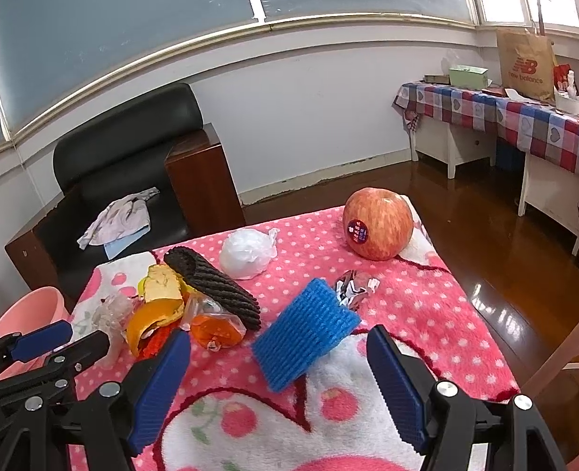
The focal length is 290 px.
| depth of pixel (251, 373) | 23.3 cm |
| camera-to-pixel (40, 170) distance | 121.8 cm |
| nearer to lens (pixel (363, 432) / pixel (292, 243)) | pixel (363, 432) |
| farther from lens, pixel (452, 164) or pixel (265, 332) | pixel (452, 164) |
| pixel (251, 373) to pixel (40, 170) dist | 181.3 cm |
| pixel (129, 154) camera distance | 119.1 cm |
